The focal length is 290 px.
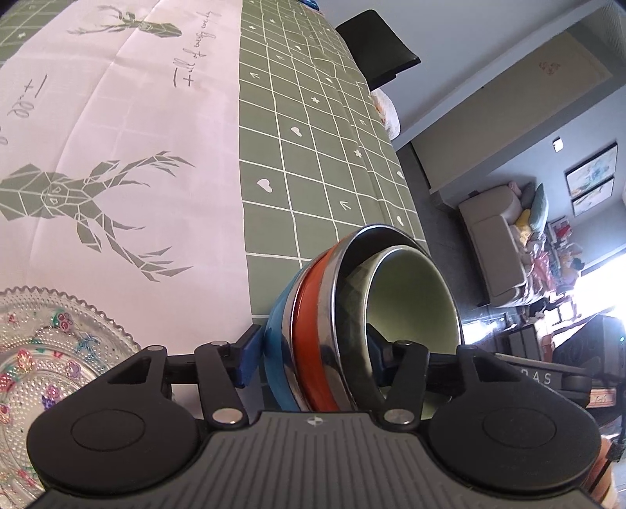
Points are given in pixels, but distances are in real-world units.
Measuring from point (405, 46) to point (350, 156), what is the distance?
472 millimetres

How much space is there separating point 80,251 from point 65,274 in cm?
1.8

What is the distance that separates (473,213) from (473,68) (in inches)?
59.27

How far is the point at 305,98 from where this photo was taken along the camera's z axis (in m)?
0.369

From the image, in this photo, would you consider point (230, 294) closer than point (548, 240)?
Yes

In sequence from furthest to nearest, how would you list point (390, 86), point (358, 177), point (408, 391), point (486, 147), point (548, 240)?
point (548, 240)
point (486, 147)
point (390, 86)
point (358, 177)
point (408, 391)

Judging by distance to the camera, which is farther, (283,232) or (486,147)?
(486,147)

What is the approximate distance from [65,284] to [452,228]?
2.728 meters

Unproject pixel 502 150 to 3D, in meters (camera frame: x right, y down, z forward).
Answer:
(1.525, -0.892, 1.871)

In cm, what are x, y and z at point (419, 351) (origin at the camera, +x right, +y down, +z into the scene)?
(3.7, 3.2, 9.4)

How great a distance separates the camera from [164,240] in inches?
7.00

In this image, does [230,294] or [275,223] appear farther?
[275,223]

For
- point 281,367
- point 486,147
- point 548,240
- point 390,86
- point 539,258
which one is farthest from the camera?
point 548,240

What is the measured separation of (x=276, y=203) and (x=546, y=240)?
4120mm

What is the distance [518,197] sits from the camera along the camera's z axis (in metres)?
2.176

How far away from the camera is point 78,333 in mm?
109

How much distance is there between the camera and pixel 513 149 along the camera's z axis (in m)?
1.811

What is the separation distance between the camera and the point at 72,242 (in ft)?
0.446

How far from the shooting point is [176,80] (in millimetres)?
238

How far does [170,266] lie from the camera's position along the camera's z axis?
0.174 m

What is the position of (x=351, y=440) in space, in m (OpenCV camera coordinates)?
(0.008, 0.038, 0.053)

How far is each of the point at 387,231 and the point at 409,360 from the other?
0.079m

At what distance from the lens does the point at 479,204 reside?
224.4 centimetres
